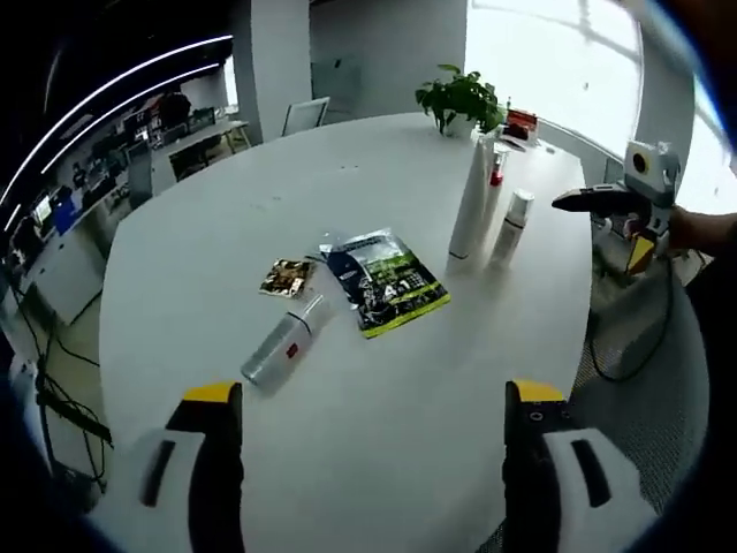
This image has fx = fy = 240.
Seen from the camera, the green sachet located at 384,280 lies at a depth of 12 in.
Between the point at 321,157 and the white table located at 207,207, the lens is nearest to the white table located at 207,207.
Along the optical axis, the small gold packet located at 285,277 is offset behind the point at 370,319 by 2 in.
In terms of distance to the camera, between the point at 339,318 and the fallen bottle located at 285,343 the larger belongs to the point at 339,318.
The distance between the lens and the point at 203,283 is 12 in.
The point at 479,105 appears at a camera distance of 28 in.
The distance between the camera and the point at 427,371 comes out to 9 in.
